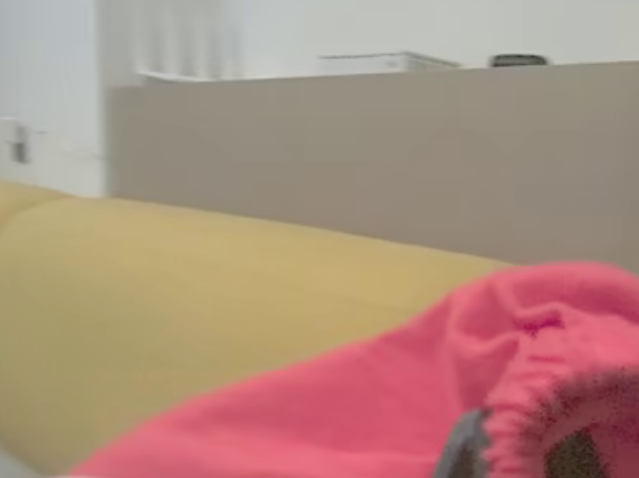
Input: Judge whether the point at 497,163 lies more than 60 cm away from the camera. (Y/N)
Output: Y
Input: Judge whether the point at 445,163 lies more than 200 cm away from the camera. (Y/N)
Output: N
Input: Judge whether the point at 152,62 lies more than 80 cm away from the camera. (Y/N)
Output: Y
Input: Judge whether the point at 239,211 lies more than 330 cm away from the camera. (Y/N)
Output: N
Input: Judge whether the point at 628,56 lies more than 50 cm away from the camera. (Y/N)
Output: Y
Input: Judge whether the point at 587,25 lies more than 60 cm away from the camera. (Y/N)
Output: Y
